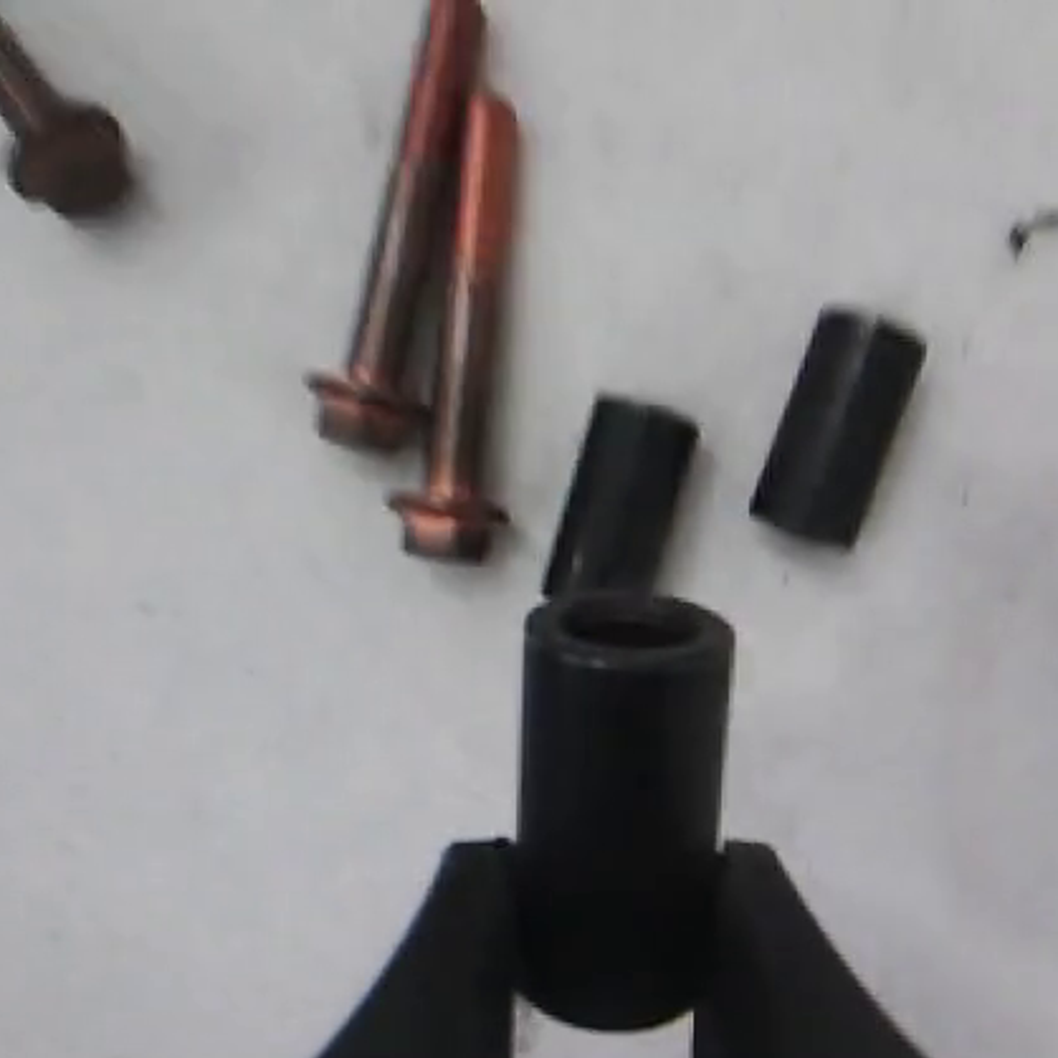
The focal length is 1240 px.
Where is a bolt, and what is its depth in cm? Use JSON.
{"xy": [370, 411], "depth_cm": 20.5}
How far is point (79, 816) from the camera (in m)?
0.224
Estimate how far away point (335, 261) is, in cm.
21.4
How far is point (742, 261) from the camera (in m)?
0.208
